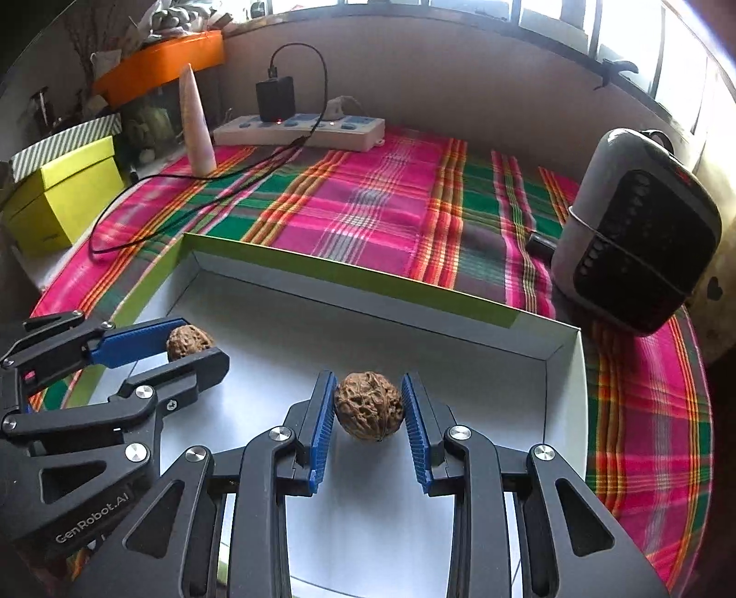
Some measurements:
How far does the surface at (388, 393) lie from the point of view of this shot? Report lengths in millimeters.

108

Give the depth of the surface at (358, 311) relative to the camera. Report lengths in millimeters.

158

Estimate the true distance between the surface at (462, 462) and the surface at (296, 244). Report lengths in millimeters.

174

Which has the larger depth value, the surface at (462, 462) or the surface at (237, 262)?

surface at (237, 262)

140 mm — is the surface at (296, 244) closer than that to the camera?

nope

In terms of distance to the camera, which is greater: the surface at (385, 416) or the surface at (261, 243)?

surface at (261, 243)

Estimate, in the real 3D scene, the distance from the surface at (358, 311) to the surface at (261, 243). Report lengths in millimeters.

98

